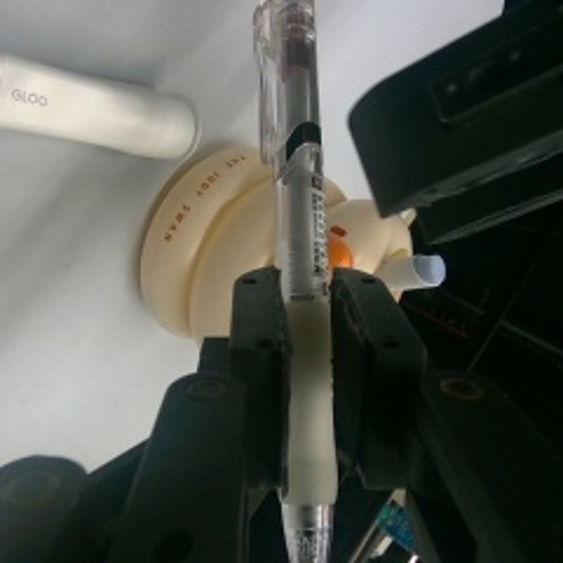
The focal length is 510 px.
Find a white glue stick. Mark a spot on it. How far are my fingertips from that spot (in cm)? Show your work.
Where the fingertips would meet: at (299, 310), depth ≈ 11.2 cm
White glue stick: at (55, 99), depth ≈ 14.6 cm
Ahead = object depth - fingertip depth = 14.6 - 11.2 = 3.4 cm
Right of the fingertips ≈ -6.8 cm
Down from the fingertips ≈ -5.9 cm
Distance = √(ahead² + right² + down²) = √(3.4² + (-6.8)² + (-5.9)²) = 9.6 cm
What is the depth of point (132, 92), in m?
0.169
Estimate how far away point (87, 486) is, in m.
0.056
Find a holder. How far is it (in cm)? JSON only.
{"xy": [202, 252], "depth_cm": 21.2}
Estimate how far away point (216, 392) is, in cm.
6.9
